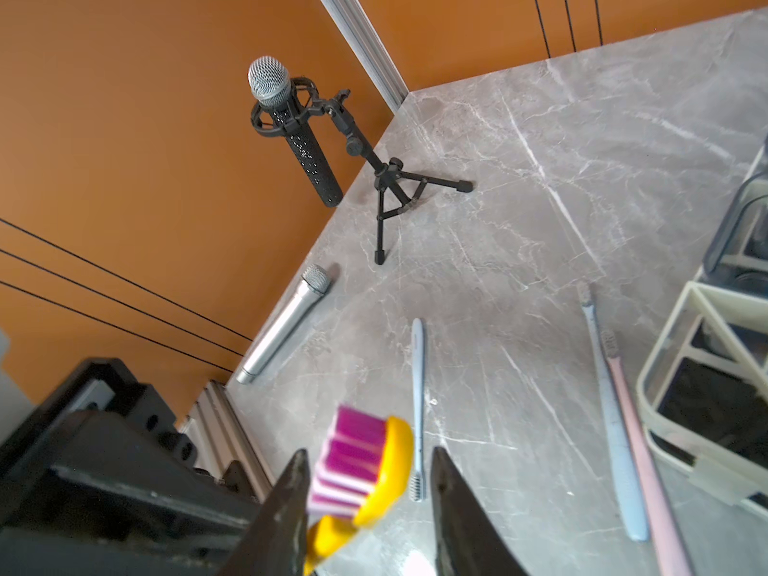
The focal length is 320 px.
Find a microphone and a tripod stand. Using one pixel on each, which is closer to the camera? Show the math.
Microphone: pixel (311, 289), depth ~ 53.6 cm
Tripod stand: pixel (388, 171), depth ~ 45.7 cm
Compare the depths: 45.7 < 53.6
Answer: tripod stand
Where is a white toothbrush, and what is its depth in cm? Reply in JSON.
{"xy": [417, 493], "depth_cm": 31.7}
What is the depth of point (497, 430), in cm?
30.0
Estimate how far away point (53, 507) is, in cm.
10.1
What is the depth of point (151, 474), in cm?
10.4
